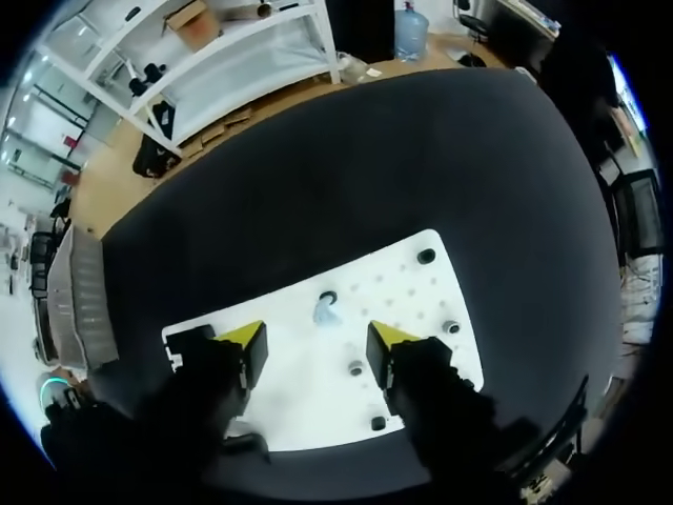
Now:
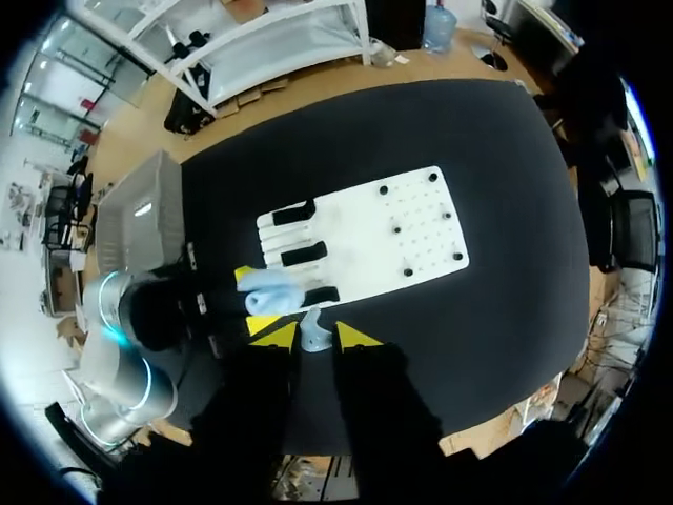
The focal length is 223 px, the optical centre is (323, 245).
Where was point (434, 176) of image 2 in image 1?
[429, 253]
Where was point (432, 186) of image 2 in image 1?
[424, 273]
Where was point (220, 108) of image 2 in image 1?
[185, 147]
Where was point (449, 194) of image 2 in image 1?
[456, 281]
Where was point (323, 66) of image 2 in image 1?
[289, 90]
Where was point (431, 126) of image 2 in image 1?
[416, 149]
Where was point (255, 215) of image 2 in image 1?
[163, 326]
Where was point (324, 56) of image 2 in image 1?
[289, 78]
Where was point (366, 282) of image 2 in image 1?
[312, 434]
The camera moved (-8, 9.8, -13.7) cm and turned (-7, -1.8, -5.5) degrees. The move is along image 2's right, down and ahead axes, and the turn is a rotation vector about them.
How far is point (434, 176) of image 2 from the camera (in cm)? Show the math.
In image 1: (429, 253)
Lens distortion: too large to triangulate
Depth by eye: about 28.5 cm
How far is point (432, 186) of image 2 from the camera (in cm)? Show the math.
In image 1: (424, 273)
Lens distortion: too large to triangulate
Depth by eye: about 29.4 cm
